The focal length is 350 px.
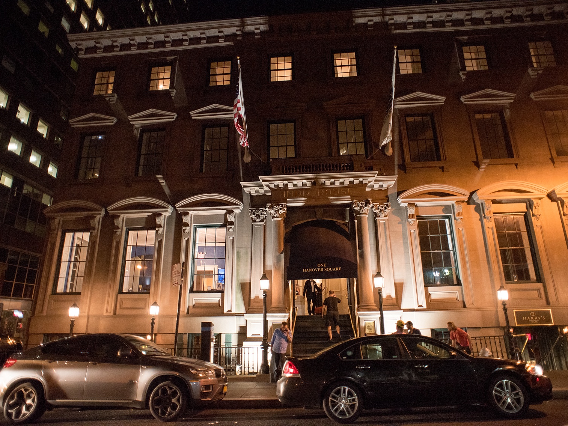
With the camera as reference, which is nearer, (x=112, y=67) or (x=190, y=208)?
(x=190, y=208)

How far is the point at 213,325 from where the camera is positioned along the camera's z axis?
483 inches

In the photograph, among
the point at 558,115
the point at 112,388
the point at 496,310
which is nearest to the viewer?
the point at 112,388

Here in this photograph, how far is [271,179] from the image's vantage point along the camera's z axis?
15.0 m

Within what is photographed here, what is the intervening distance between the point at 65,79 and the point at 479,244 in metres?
43.6

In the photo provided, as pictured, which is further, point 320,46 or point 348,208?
point 320,46

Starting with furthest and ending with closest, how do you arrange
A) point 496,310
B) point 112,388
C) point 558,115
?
point 558,115 → point 496,310 → point 112,388

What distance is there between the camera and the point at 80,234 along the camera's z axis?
1729 centimetres

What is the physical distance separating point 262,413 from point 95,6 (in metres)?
47.6

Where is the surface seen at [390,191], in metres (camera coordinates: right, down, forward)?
(4.77, -0.94, 15.63)

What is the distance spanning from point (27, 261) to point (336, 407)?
120 feet

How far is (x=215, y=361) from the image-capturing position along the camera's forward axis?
12.9 metres

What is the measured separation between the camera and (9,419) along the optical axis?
7.29 metres

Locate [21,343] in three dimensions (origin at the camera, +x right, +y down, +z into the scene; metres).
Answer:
(-15.68, 7.78, 21.27)

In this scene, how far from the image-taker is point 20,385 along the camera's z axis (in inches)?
291

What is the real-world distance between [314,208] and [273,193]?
1.94m

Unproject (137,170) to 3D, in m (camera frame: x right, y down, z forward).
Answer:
(-7.31, -2.12, 17.70)

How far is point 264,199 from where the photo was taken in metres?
15.8

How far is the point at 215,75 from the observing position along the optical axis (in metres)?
18.8

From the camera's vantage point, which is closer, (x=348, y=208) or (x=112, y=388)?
(x=112, y=388)

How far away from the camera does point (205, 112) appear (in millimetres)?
17793

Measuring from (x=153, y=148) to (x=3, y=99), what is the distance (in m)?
22.5

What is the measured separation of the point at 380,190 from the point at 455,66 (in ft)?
25.3
